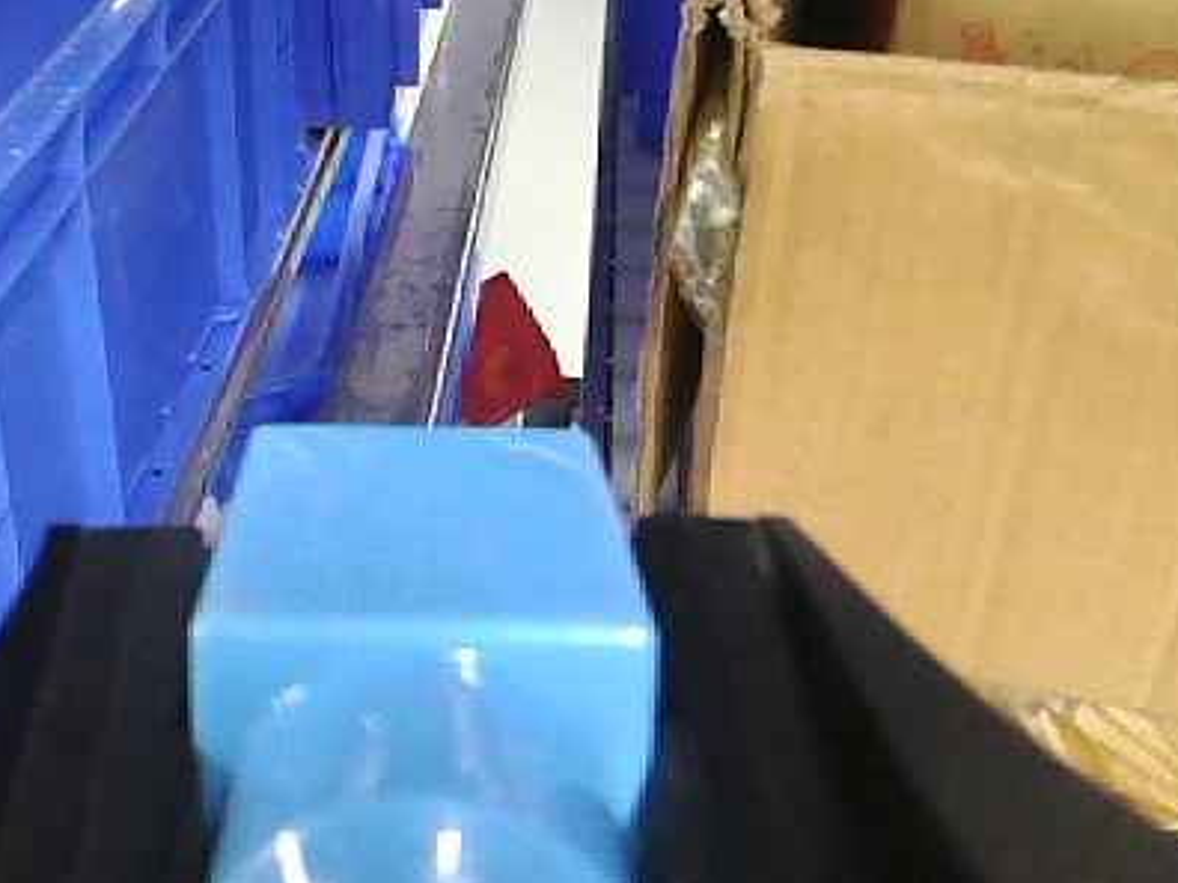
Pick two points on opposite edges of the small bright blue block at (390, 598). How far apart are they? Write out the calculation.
Real size ≈ 2.8 cm
Opposite edges: (214, 574), (653, 634)
Size in the image = √((653 − 214)² + (634 − 574)²) = 443 px
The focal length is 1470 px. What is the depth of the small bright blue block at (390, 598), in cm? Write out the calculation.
Distance from the camera = focal length × real size ÷ size in the image = 1470 × 2.8 ÷ 443 = 9.3 cm
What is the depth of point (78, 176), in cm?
35.7
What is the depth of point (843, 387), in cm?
33.9
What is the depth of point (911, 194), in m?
0.313
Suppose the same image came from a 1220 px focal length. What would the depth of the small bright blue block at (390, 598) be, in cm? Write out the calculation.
Distance from the camera = focal length × real size ÷ size in the image = 1220 × 2.8 ÷ 443 = 7.7 cm
